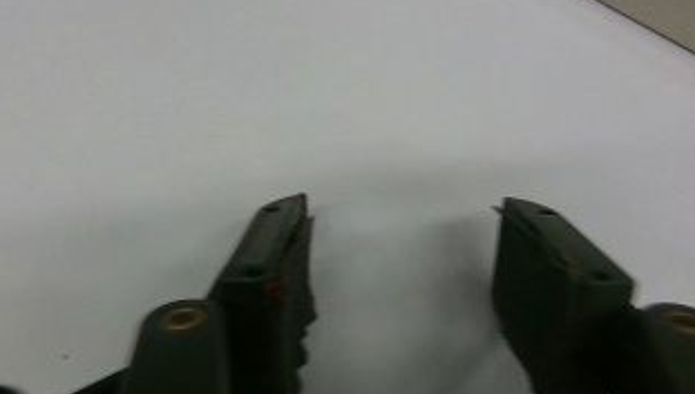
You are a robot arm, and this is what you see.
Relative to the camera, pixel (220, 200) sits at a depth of 12.4 cm.
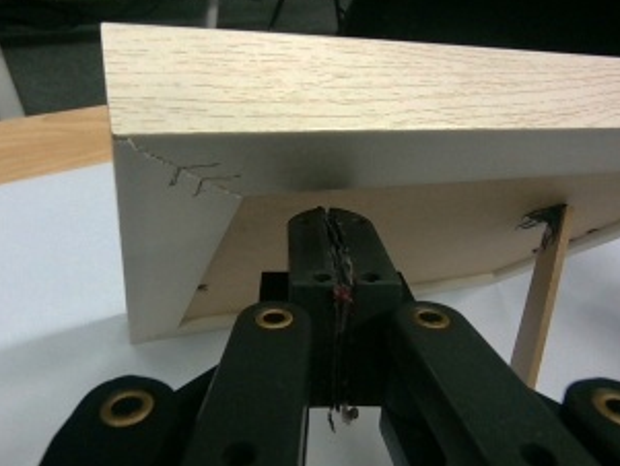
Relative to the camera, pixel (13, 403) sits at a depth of 19.6 cm.
